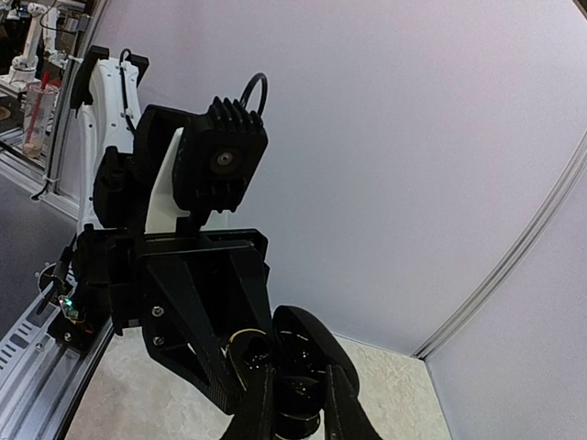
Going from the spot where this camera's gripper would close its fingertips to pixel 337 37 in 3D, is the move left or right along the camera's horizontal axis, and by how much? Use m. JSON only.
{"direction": "right", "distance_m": 0.068}

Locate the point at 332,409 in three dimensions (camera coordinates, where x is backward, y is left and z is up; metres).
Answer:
(-0.070, -0.010, -0.049)

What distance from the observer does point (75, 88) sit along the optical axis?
345 mm

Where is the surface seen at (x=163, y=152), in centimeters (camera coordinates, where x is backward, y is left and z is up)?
(-21.1, 9.5, 4.8)

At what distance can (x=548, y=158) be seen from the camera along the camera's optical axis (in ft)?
1.759

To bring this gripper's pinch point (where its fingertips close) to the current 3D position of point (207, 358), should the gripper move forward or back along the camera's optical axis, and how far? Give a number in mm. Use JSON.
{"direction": "forward", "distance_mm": 22}

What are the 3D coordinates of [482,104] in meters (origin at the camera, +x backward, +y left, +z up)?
(-0.493, -0.357, 0.218)

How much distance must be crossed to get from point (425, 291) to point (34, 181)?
0.939 m

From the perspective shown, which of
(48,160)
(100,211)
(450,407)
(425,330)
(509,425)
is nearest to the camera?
(100,211)

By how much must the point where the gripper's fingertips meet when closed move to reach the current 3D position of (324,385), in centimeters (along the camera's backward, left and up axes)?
(0.6, -0.8, 0.1)

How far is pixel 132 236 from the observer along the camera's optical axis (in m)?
0.159

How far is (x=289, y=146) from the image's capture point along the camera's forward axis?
53.1cm

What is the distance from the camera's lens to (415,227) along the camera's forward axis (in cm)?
60.6

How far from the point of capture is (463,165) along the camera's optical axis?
0.548 meters

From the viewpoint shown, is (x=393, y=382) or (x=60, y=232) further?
(x=393, y=382)

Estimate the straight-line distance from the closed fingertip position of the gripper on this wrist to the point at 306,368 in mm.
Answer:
15

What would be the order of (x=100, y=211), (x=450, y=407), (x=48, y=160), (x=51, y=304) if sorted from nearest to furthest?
(x=100, y=211) → (x=51, y=304) → (x=48, y=160) → (x=450, y=407)

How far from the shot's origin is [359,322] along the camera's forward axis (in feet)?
2.346

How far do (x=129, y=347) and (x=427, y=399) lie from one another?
63.5 cm

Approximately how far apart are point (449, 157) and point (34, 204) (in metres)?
0.835

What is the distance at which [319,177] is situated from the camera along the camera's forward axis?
1.828ft

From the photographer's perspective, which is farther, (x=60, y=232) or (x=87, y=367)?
(x=60, y=232)

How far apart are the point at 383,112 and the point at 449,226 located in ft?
0.933

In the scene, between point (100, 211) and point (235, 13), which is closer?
point (100, 211)

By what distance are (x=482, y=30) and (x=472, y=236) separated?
43.0 cm

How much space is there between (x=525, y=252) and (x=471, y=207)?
207mm

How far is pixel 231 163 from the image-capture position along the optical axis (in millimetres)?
137
